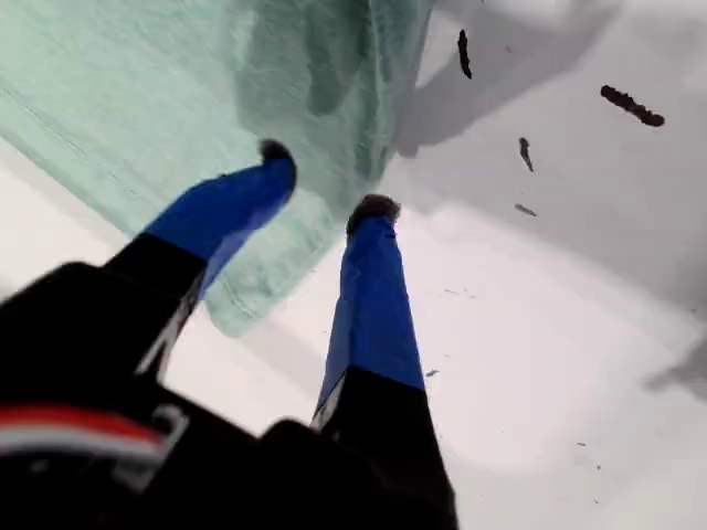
[request] Give the depth of pixel (x=697, y=30) relative to the camera. Give it in m. A rough figure will do. Number only.
[reply] 0.12
[request] Give the depth of pixel (x=704, y=67) relative to the camera. Give it in m. A rough figure will do. Number only.
[reply] 0.13
[request] Give the depth of pixel (x=517, y=20) relative to the camera. Give it in m. A rough figure will do. Number only.
[reply] 0.14
[request] Give the depth of pixel (x=634, y=96) relative to the camera. Give it in m. A rough figure will do. Number only.
[reply] 0.14
